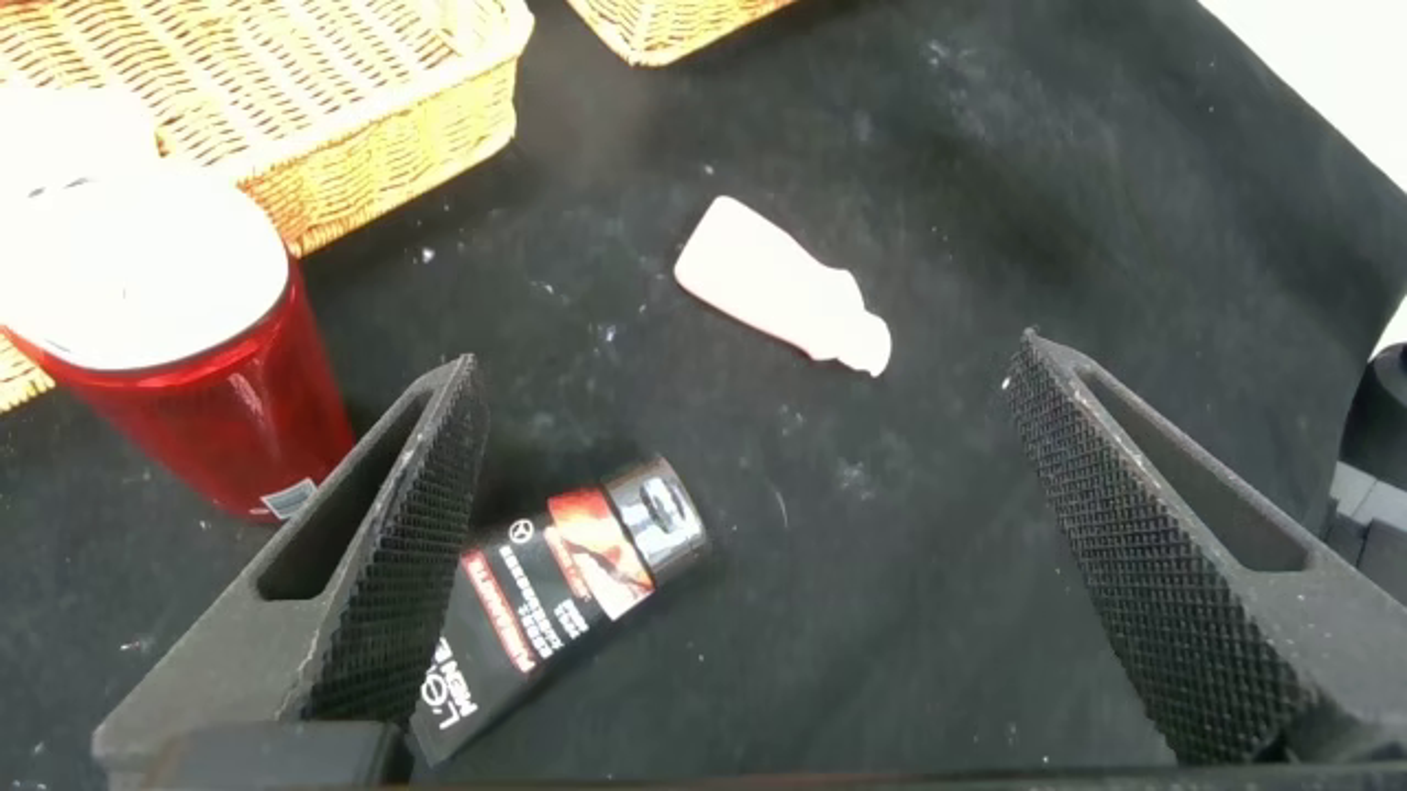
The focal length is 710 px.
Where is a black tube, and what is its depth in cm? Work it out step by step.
Location: (559, 570)
Opposite edges: (483, 531), (571, 643)
Span in pixels = √((571 − 483)² + (643 − 531)²) = 142 px
True span ≈ 5.3 cm
Depth = focal length × true span / span in pixels = 710 × 5.3 / 142 = 26.5 cm
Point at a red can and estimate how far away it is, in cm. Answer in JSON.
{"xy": [159, 319], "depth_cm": 14.5}
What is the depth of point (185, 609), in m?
0.251
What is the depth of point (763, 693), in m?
0.298
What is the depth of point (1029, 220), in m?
0.459
